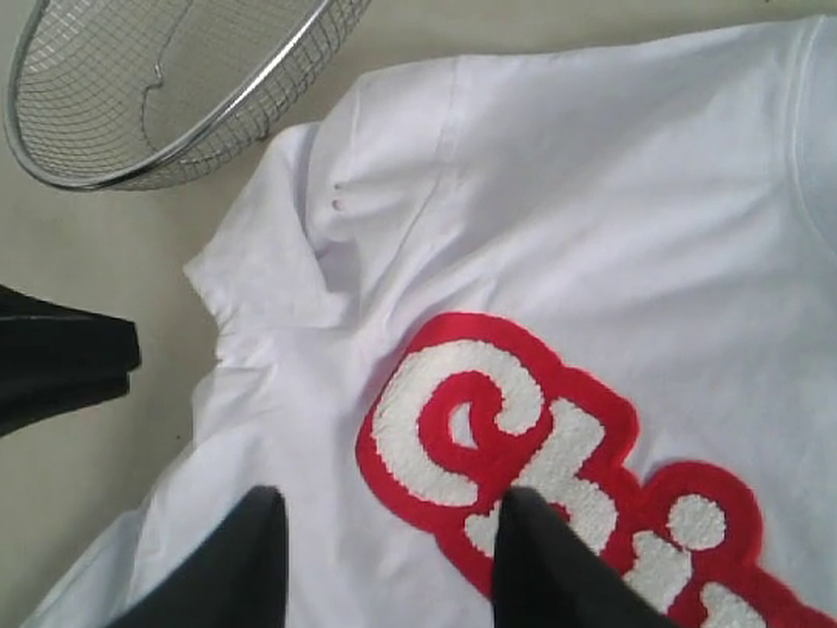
1. Estimate the distance between the camera and the white T-shirt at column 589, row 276. No need to be exact. Reply in plain English.
From the viewpoint of this photo, the white T-shirt is 294mm away.
2. Left or right: which way must the jaws travel to line up with the white T-shirt? Reply in plain English.
In this image, the white T-shirt sits on the gripper's right.
